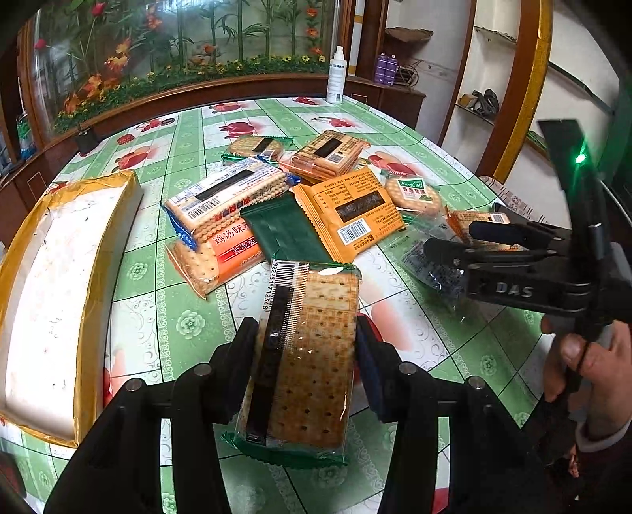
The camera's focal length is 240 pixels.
Relative to the camera, the spot at <301, 424> sits at a depth of 8 centimeters.
Of the spot at <391, 284> and the spot at <142, 371>, the one sitting further away is the spot at <391, 284>.
Looking through the camera, the spot at <320, 101> is about 57 centimeters away.
Measured point to point, the spot at <391, 284> and the spot at <142, 375> are 20 centimeters apart.
